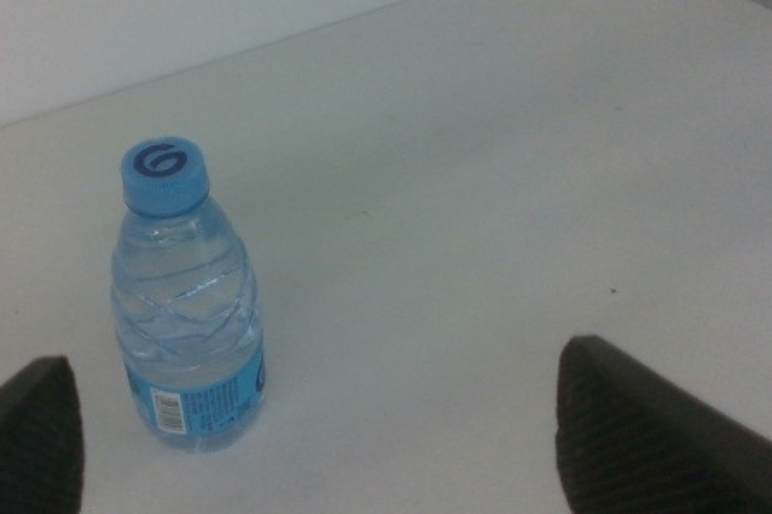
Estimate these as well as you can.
### If a lid made to fit the blue cap @ (165, 175) were put over the bottle @ (184, 277), would it be too small?
yes

### If a lidar swept both from the same distance, which of the bottle @ (184, 277) or the blue cap @ (165, 175) would it hit with fewer beams?
the blue cap

### If air were blown at the bottle @ (184, 277) from the photo's middle outward, which way would the bottle @ (184, 277) be pushed, left or right?
left

